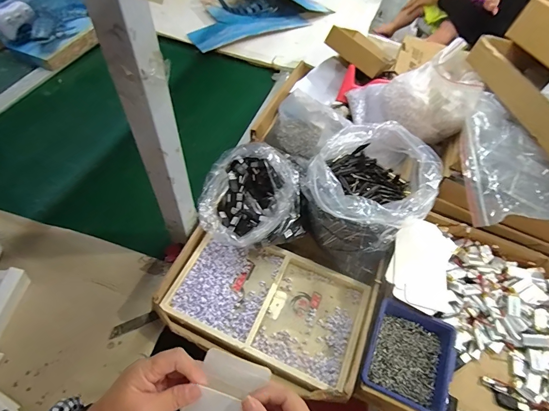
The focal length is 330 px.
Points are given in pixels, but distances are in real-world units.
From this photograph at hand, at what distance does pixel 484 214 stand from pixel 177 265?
548mm

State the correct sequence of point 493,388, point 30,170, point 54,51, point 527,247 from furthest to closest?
point 54,51
point 30,170
point 527,247
point 493,388

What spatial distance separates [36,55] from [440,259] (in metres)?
1.215

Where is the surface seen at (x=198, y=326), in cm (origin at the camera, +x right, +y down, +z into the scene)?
(-12.7, 20.3, 55.9)

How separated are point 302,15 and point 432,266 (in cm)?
101.3

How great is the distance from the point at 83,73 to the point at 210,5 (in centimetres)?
51.8

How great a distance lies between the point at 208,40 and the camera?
1.074m

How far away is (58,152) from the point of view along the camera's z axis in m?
0.842

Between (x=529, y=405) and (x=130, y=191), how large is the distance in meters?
0.844

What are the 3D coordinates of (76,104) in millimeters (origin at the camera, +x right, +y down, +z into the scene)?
(-588, -299, 988)

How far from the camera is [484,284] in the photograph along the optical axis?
600 millimetres

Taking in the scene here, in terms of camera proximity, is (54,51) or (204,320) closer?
(204,320)

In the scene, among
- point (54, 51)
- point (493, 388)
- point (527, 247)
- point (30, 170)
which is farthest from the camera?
point (54, 51)

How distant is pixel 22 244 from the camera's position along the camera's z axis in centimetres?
65.9

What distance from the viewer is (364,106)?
83.1 centimetres

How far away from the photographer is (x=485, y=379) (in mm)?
549

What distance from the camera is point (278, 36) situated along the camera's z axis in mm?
1109

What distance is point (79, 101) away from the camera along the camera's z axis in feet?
3.269

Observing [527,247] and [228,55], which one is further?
[228,55]

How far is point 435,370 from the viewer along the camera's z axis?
0.523 meters

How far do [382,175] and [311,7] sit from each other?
86.5 centimetres

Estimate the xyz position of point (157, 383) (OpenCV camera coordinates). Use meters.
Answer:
(-0.116, 0.176, 0.330)

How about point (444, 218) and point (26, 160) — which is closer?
point (444, 218)
